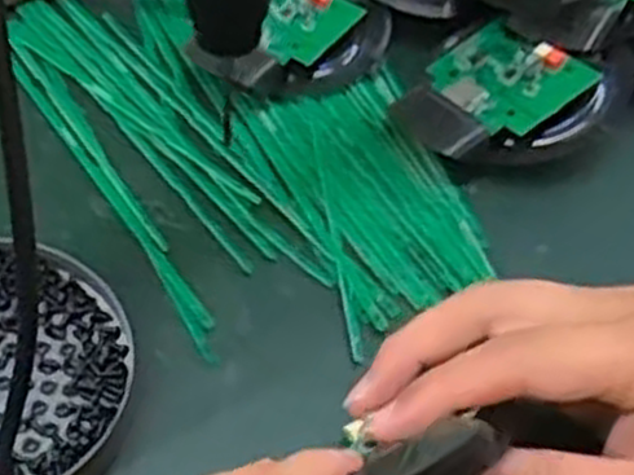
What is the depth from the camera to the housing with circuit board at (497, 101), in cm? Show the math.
Edges: (391, 105), (610, 105)
Actual size across the view ≈ 9.4 cm
Size in the image = 610 - 391 = 219 px
Focal length ≈ 990 px
Depth = focal length × actual size / size in the image = 990 × 9.4 / 219 = 42.5 cm
